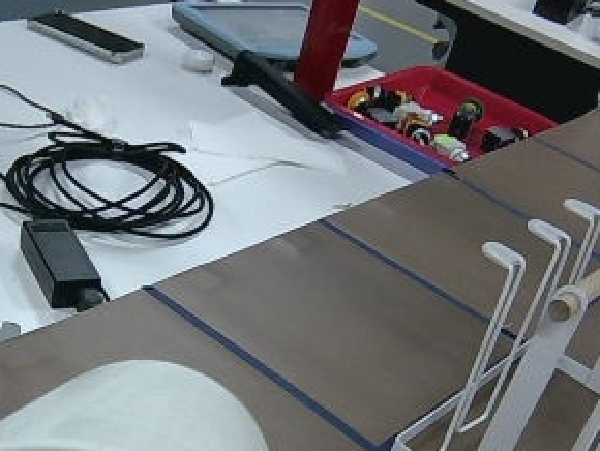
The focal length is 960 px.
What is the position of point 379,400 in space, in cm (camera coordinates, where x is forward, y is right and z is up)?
(72.8, 6.1, -13.3)

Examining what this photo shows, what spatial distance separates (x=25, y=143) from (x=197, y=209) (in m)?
0.218

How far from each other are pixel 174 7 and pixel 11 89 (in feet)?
1.424

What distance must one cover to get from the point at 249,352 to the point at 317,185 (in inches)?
19.36

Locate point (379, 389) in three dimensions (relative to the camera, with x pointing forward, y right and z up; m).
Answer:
(0.739, 0.061, -0.127)

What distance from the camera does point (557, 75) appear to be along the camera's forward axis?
2.112m

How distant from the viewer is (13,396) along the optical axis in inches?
24.40

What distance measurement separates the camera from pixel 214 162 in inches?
46.71

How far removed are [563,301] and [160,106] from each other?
0.832 meters

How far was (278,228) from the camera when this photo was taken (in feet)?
3.562

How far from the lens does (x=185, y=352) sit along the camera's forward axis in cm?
71.5

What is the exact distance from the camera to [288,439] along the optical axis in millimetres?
662

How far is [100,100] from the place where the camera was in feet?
4.132

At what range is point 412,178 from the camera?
1.290 metres

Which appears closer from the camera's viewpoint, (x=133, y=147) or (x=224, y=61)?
(x=133, y=147)

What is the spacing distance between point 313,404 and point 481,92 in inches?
37.74

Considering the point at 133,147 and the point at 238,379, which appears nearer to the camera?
the point at 238,379

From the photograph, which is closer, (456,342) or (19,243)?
(456,342)

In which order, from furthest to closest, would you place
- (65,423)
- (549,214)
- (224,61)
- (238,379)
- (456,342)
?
(224,61)
(549,214)
(456,342)
(238,379)
(65,423)

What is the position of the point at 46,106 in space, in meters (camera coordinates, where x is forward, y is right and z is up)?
(1.199, -0.317, 0.149)

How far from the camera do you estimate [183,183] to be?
1.102 meters

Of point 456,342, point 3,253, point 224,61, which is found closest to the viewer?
point 456,342

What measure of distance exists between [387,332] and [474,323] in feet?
0.307
